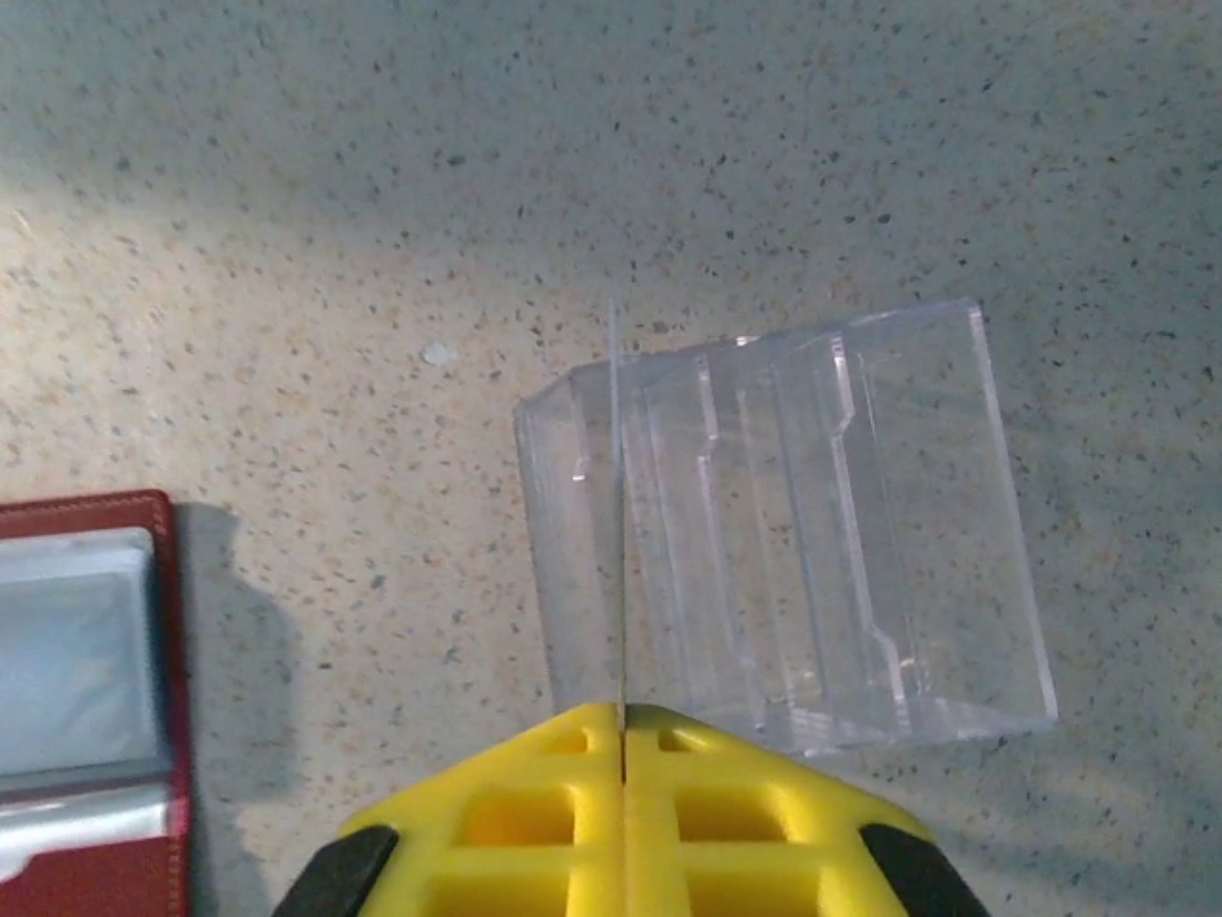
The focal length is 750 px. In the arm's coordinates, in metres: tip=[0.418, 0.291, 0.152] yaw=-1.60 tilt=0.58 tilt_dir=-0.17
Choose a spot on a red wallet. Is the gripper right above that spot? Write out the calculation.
Red wallet: at (111, 877)
Where the gripper would land: (583, 629)
Offset right in the picture ≈ -0.134 m
Offset up in the picture ≈ -0.067 m
Picture right, in the arm's axes = (cos(yaw), sin(yaw)) = (cos(-1.60), sin(-1.60)) = (-0.029, -1.000)
Picture up, in the arm's axes = (-sin(yaw), cos(yaw)) = (1.000, -0.029)
Move = offset right * picture right + offset up * picture up = -0.134 * (-0.029, -1.000) + (-0.067) * (1.000, -0.029) = (-0.063, 0.136) m
New position = tip + move = (0.418, 0.291) + (-0.063, 0.136) = (0.355, 0.427) m
Distance to move = sqrt((-0.063)^2 + 0.136^2) = 0.150 m
Lined up (within 0.02 m)? 0.150 >= 0.02, so no
